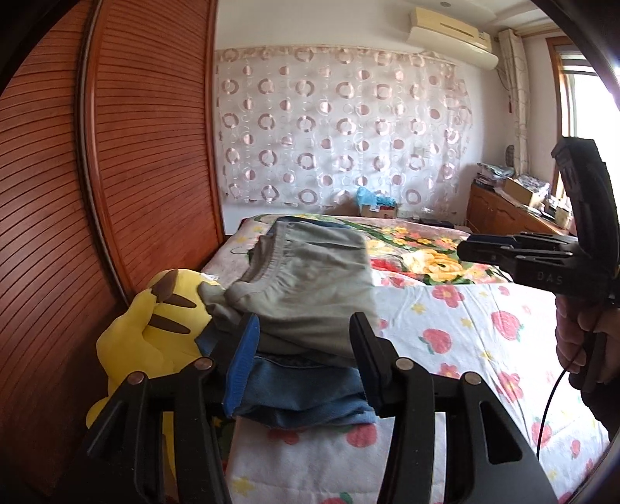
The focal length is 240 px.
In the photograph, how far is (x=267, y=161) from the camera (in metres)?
1.962

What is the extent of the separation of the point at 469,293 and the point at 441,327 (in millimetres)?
129

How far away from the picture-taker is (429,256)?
1.077 meters

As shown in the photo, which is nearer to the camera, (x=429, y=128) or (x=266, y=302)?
(x=266, y=302)

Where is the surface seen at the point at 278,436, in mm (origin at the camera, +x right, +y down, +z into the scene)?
(-25, 170, 193)

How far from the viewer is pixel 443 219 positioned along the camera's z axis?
2020 millimetres

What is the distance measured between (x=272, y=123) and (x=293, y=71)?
51.2 cm

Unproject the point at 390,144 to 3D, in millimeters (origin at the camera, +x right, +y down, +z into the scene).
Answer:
(737, -1013, 1788)

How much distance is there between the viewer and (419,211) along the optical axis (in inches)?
79.46

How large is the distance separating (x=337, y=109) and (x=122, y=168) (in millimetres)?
1739

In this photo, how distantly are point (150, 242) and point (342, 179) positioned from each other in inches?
66.66

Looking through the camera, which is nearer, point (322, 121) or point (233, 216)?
point (322, 121)

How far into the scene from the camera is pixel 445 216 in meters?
2.013

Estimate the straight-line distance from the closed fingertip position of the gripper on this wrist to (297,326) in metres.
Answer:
0.040

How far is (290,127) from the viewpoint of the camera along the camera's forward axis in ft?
5.888

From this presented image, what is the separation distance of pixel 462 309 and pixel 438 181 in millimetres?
1977

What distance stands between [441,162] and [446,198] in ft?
1.161

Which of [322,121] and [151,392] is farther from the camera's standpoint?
[322,121]

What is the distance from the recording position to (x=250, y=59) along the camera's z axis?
4.850 ft

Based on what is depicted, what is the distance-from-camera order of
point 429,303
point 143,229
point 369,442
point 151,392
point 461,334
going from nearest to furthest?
point 151,392, point 369,442, point 461,334, point 429,303, point 143,229

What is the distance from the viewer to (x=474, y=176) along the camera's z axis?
179.0 centimetres

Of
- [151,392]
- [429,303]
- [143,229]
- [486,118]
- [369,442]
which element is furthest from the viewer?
[486,118]

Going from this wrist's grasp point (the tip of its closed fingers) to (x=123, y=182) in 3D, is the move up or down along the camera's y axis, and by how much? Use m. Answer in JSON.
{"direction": "up", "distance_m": 0.258}

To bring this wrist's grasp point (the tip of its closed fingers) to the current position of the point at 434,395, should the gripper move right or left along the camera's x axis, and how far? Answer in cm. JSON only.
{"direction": "right", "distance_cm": 4.0}

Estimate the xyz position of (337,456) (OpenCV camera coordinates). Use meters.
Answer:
(0.032, 0.184, 0.175)

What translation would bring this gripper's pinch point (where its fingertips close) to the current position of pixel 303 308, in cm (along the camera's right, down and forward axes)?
(-0.1, 0.1, 5.9)

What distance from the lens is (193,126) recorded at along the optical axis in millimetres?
828
